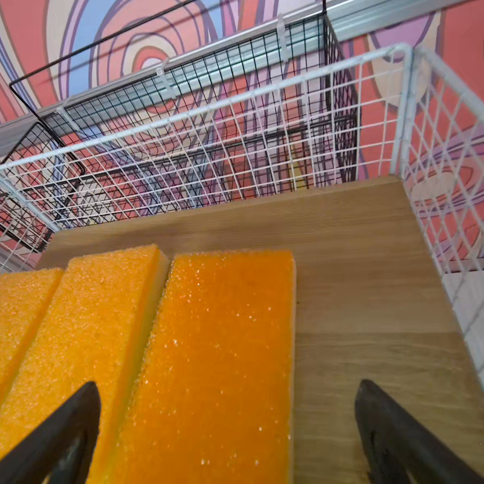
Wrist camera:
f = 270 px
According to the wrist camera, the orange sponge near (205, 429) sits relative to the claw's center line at 20 mm down.
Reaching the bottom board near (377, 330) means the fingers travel 67 mm to the right, 0 mm up and 30 mm forward.
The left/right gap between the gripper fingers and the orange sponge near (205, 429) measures 9 mm to the left.
